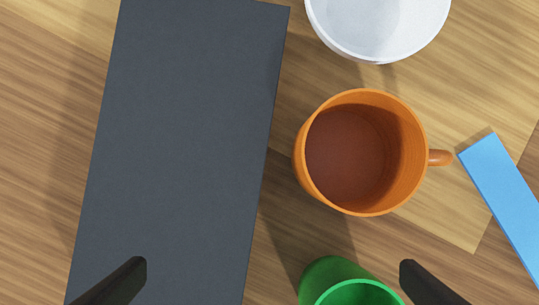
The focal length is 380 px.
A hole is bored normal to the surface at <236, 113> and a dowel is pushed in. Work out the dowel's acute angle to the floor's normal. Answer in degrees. 0 degrees
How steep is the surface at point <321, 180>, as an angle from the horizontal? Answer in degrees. 0 degrees
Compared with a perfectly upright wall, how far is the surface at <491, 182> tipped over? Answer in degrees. 90 degrees
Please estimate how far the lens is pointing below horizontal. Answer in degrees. 87 degrees
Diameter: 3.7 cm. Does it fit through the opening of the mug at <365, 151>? yes
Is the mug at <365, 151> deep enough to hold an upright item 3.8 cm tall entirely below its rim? yes
